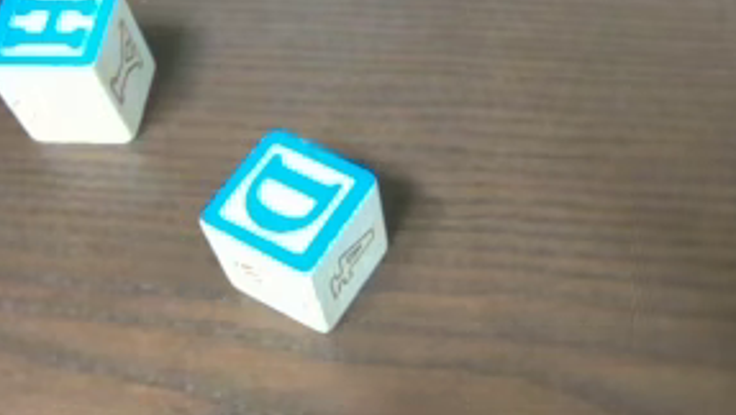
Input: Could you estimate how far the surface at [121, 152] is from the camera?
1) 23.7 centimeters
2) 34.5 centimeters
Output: 1
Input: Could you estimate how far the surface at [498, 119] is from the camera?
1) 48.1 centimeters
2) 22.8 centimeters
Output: 2
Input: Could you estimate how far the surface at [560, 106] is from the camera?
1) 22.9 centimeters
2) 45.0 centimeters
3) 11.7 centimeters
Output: 1
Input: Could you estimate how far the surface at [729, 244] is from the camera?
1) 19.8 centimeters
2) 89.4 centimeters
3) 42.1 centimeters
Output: 1
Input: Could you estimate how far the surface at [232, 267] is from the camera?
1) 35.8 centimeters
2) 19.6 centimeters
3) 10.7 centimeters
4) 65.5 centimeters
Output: 2
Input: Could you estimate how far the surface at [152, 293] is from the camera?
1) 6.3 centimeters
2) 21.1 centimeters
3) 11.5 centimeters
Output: 2
